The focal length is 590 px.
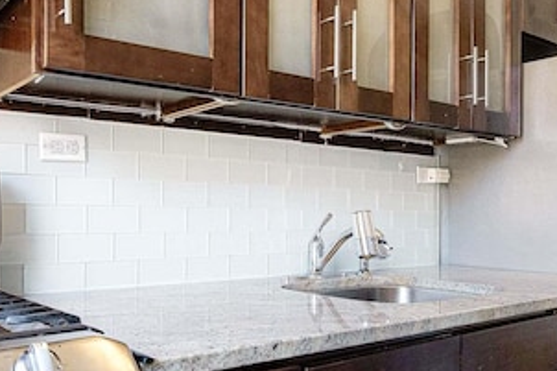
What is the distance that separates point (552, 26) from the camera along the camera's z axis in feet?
8.15

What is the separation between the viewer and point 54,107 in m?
1.40

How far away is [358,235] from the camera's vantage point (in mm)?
1998

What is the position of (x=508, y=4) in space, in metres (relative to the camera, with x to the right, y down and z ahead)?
(0.76, -0.61, 2.25)

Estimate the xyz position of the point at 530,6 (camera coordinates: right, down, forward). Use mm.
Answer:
(873, -627, 2363)

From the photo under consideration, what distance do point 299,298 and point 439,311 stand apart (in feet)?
1.08

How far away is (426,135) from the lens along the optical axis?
7.50ft

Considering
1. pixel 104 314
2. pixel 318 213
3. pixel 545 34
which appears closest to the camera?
pixel 104 314

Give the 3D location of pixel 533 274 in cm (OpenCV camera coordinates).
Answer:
(88, 32, 226)

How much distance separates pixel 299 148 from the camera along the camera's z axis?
2.02 meters

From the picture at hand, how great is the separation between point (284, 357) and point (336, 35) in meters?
0.92

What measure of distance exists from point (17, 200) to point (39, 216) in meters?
0.07

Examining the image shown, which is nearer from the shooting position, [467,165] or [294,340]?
[294,340]

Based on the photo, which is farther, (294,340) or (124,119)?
(124,119)

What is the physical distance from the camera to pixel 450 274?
86.2 inches

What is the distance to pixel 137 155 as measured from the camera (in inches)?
61.8

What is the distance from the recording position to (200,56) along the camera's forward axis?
1.33m

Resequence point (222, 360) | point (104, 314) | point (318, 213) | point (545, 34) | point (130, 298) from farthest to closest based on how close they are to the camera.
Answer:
point (545, 34)
point (318, 213)
point (130, 298)
point (104, 314)
point (222, 360)

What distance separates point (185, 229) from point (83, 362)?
3.09ft

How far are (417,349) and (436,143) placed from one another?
1331mm

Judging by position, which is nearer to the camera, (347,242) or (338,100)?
(338,100)

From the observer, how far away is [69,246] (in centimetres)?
141

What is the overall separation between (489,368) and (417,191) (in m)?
1.13
